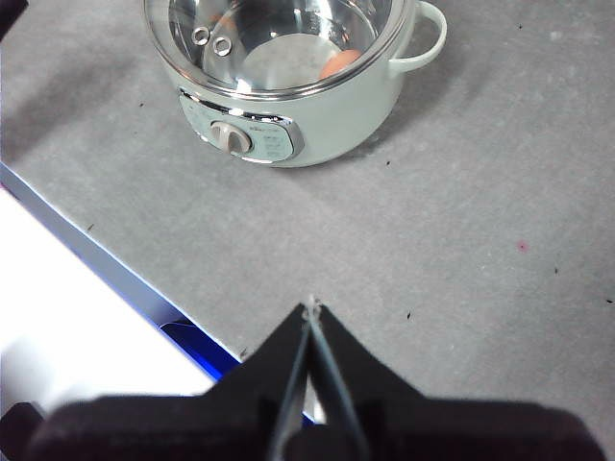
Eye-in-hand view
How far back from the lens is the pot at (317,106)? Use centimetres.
36.5 centimetres
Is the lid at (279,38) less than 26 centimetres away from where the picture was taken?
no
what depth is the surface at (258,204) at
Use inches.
18.3 inches
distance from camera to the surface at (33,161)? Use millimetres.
502 millimetres
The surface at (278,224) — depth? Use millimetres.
456 millimetres
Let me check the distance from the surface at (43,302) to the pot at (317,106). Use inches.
13.6 inches
